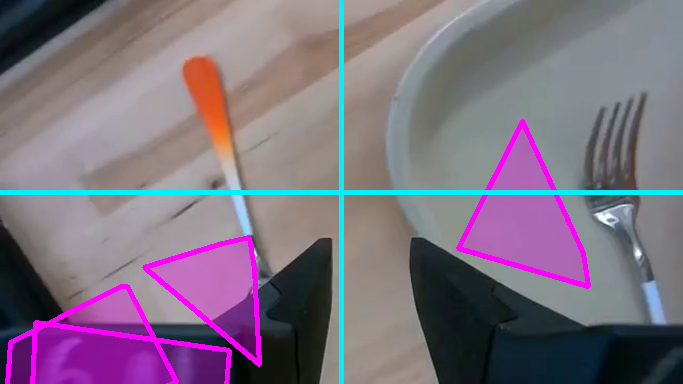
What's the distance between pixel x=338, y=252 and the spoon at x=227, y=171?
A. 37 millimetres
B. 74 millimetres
B
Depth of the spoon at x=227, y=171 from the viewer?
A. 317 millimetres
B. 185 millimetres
B
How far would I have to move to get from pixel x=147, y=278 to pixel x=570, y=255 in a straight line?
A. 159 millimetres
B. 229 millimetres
B
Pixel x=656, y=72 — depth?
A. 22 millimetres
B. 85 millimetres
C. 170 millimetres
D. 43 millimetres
C
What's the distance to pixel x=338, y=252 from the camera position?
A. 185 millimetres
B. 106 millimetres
A
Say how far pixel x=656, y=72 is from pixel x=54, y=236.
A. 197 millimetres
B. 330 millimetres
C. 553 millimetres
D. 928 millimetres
B
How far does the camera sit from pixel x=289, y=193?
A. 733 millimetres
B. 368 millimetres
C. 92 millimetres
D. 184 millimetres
D
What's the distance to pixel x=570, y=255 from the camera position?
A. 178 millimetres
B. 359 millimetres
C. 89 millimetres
A
